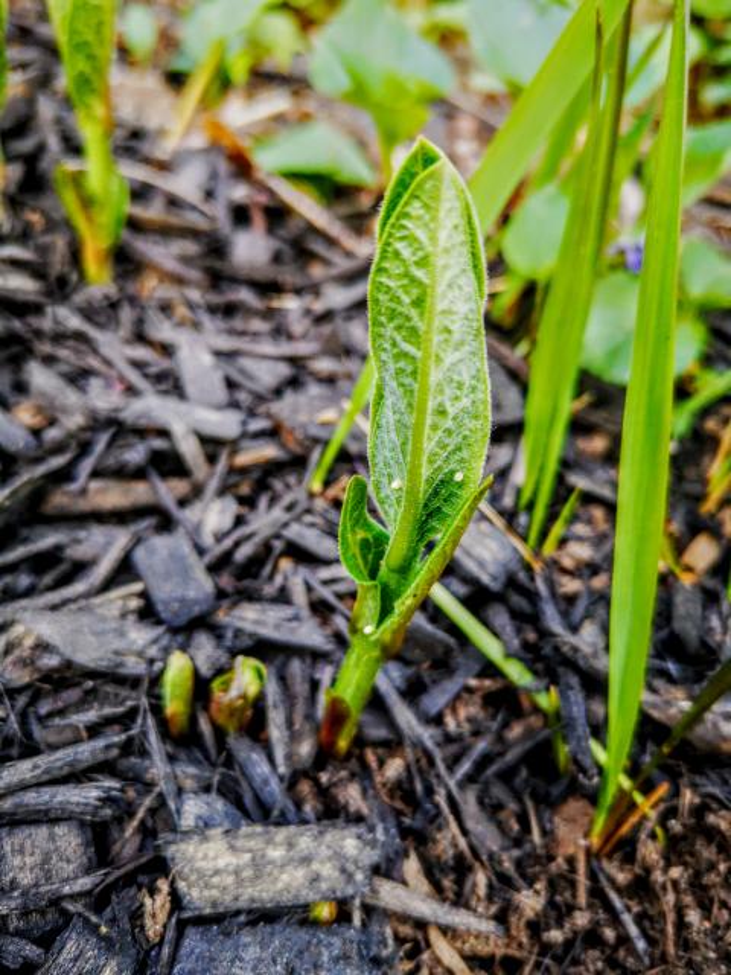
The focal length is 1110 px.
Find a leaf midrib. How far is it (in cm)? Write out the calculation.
Pixel: (422, 410)
Endpoints: (404, 569), (443, 166)
Size in pixels = sqrt((443 - 404)^2 + (569 - 166)^2) = 405 px
True size: about 3.6 cm
Distance from the camera = focal length * true size / size in pixels = 1110 * 3.6 / 405 = 9.9 cm
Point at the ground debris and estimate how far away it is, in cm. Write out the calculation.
Pixel: (271, 866)
Endpoints: (174, 875), (376, 858)
Size in pixels = sqrt((376 - 174)^2 + (875 - 858)^2) = 203 px
True size: about 2.1 cm
Distance from the camera = focal length * true size / size in pixels = 1110 * 2.1 / 203 = 11.5 cm
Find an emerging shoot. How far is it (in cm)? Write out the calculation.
Pixel: (416, 418)
Endpoints: (343, 751), (448, 162)
Size in pixels = sqrt((448 - 343)^2 + (751 - 162)^2) = 598 px
True size: about 5.3 cm
Distance from the camera = focal length * true size / size in pixels = 1110 * 5.3 / 598 = 9.8 cm
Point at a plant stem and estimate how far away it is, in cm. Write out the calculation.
Pixel: (343, 427)
Endpoints: (312, 492), (372, 360)
Size in pixels = sqrt((372 - 312)^2 + (492 - 360)^2) = 145 px
True size: about 1.8 cm
Distance from the camera = focal length * true size / size in pixels = 1110 * 1.8 / 145 = 13.8 cm
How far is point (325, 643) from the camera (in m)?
0.14
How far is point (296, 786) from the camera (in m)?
0.13
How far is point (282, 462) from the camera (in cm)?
15.9
